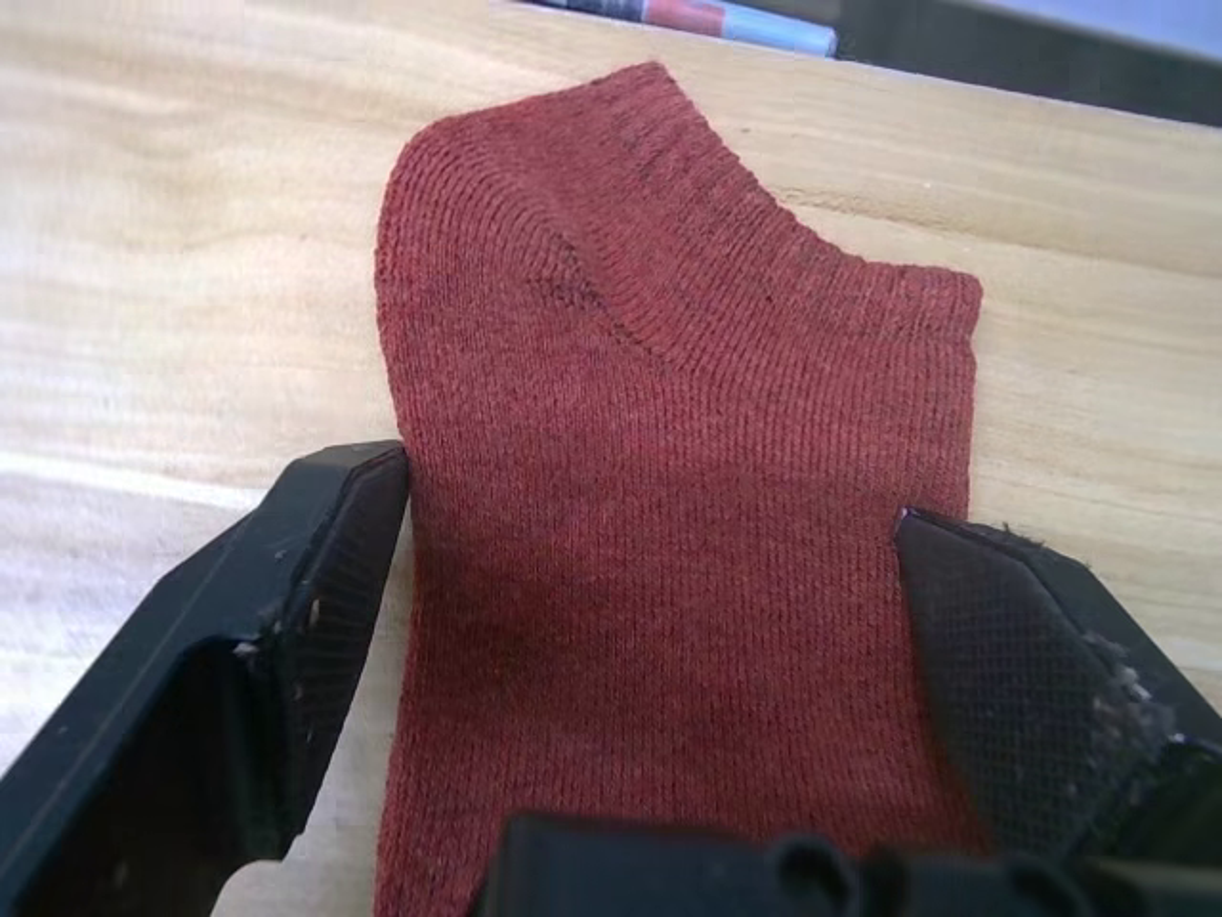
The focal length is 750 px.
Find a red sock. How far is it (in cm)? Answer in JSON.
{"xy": [676, 409], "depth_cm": 10.6}
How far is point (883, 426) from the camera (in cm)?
10.9
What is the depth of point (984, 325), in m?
0.122
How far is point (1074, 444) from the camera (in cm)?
11.8
